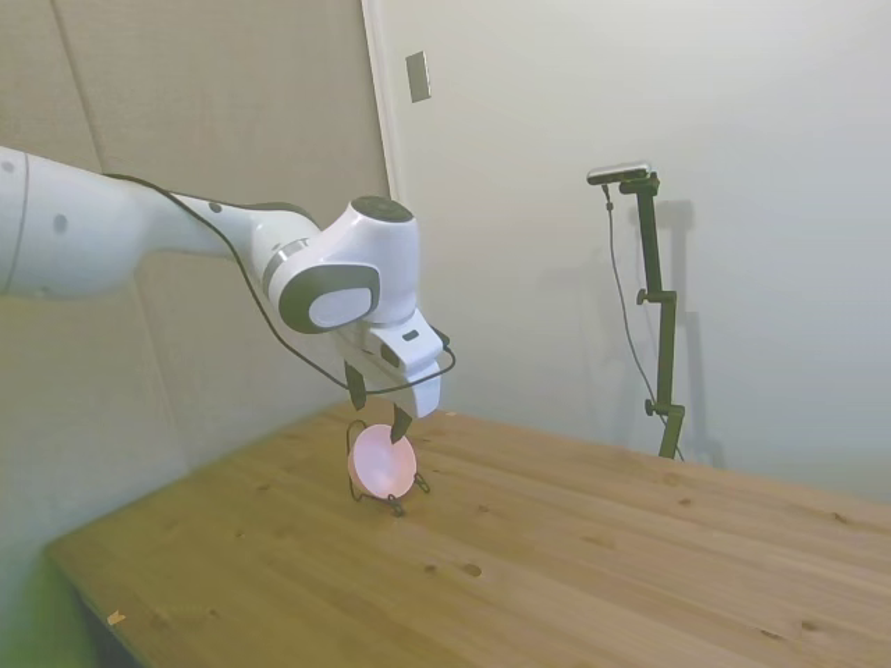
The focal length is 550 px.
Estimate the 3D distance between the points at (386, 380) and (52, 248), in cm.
39.6
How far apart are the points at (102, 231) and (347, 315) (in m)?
0.238
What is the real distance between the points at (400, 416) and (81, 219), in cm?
43.8
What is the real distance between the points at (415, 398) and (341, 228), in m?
0.223
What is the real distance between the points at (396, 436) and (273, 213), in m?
0.339
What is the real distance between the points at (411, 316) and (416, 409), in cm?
11.6
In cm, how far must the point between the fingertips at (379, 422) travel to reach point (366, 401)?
4.1
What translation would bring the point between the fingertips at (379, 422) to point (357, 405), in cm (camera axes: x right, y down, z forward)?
-3.4, -2.4, 0.8
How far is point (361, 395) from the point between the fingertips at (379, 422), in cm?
4.8
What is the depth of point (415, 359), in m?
0.643
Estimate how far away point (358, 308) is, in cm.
59.0
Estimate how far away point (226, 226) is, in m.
0.592
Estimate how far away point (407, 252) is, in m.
0.605
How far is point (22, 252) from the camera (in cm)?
40.1
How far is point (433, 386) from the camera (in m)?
0.678
